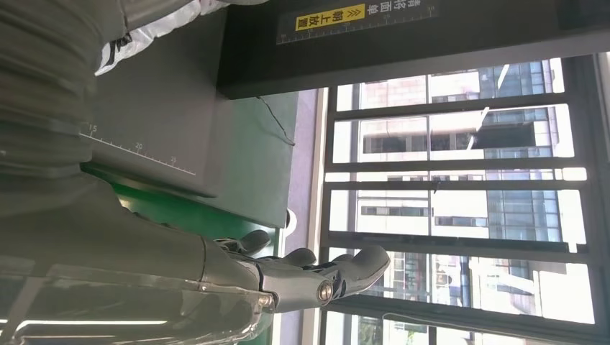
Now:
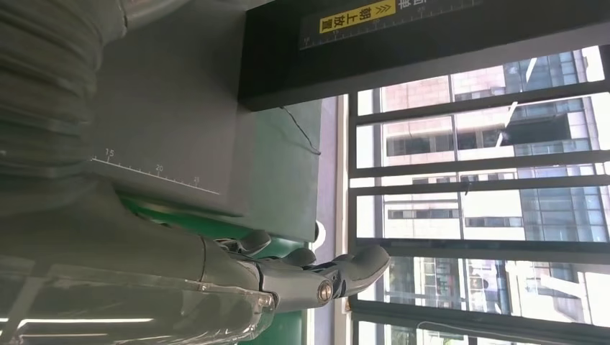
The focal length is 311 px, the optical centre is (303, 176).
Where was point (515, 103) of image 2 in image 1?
[487, 108]
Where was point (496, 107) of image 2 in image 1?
[469, 111]
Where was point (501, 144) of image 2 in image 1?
[472, 147]
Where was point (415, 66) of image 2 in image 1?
[378, 67]
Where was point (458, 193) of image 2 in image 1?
[428, 191]
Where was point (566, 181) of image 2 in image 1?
[529, 184]
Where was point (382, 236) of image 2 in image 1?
[354, 230]
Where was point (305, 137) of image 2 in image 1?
[280, 128]
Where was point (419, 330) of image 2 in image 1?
[385, 322]
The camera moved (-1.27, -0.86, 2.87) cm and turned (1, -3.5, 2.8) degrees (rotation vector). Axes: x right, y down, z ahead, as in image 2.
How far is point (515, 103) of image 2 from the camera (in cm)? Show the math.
In image 1: (487, 108)
Lens distortion: small
Without the rotation = (487, 108) rotated by (-1, 3.5, -2.8) degrees = (509, 101)
Shift in x = 509 - 515 = -6 px, too small to triangulate
Estimated depth: about 149.0 cm
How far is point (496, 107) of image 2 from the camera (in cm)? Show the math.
In image 1: (469, 111)
Lens distortion: small
Without the rotation = (469, 111) rotated by (-1, 3.5, -2.8) degrees = (490, 106)
Shift in x = 490 - 496 = -6 px, too small to triangulate
Estimated depth: about 152.5 cm
